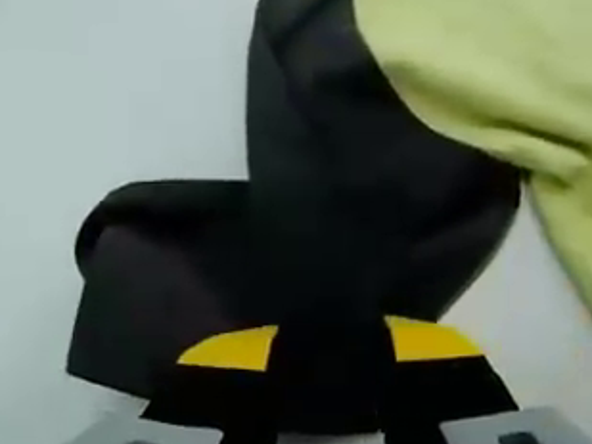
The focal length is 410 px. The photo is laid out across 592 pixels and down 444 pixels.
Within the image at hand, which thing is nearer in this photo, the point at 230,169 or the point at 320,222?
the point at 320,222

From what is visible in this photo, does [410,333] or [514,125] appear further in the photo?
[514,125]

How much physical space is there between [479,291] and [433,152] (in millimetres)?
55

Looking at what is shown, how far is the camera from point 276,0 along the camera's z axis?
7.92 inches

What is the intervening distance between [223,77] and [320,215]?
0.339 ft

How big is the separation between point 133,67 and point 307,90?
5.00 inches

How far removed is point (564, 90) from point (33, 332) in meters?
0.26

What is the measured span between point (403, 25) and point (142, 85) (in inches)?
5.86

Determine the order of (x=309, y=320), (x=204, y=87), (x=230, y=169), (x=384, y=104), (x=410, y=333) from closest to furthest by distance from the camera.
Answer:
(x=410, y=333), (x=309, y=320), (x=384, y=104), (x=230, y=169), (x=204, y=87)

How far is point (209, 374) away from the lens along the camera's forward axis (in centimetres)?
8.7

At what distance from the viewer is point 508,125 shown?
14.3cm

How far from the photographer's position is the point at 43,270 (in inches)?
6.94

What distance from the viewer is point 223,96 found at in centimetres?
19.7

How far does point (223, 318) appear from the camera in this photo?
0.13m

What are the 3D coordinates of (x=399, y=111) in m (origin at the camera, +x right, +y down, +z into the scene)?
(0.042, -0.043, 0.155)

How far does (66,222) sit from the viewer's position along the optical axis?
0.18 metres

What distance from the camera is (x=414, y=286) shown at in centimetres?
13.5

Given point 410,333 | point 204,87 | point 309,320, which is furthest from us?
point 204,87

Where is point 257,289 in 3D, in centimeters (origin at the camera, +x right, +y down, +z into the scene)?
(-1.3, 2.3, 13.3)

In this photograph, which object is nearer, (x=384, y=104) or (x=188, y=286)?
(x=188, y=286)

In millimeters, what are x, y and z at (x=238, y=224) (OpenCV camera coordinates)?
(-20, 1, 142)

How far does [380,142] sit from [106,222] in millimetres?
114

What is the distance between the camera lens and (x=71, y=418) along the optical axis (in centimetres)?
14.3
